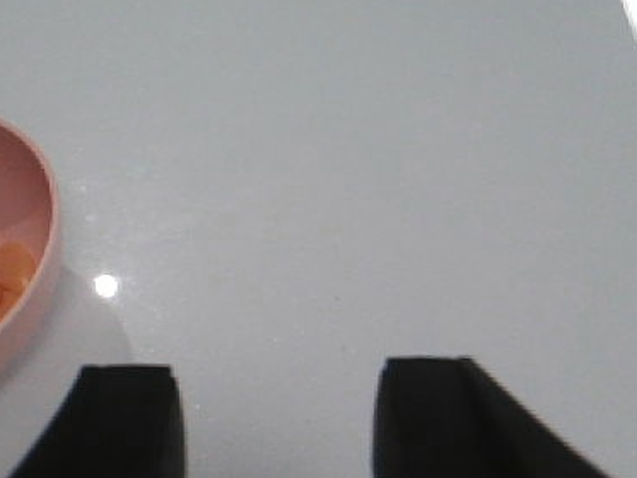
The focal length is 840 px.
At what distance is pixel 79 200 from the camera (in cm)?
37.9

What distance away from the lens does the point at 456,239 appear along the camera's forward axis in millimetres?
366

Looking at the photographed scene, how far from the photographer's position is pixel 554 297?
1.147 feet

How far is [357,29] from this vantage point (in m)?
0.44

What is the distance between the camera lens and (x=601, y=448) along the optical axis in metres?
0.32

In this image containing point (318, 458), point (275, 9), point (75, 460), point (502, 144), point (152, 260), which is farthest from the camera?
point (275, 9)

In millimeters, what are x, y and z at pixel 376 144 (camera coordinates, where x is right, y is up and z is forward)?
(27, 45, 397)

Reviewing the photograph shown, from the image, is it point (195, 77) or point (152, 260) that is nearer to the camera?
point (152, 260)

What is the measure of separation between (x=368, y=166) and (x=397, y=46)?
8.2cm

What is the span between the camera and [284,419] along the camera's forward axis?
1.056ft

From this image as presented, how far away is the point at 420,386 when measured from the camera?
106 mm

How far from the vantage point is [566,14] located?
0.45 meters

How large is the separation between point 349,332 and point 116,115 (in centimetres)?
16.4

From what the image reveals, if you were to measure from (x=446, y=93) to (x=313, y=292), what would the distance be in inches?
5.13

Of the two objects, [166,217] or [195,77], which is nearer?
[166,217]

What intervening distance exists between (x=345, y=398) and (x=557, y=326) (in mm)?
89

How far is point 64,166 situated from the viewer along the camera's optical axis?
15.39 inches

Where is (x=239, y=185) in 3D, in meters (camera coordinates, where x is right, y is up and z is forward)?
(-0.036, 0.025, 0.384)

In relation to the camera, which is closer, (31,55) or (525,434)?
(525,434)

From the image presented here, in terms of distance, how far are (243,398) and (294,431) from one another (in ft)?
0.08

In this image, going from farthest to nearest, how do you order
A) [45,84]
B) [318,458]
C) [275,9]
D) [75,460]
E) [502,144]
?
[275,9], [45,84], [502,144], [318,458], [75,460]

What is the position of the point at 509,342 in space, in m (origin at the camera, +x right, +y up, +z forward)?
(0.074, -0.040, 0.339)

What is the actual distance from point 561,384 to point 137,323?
16.7 cm
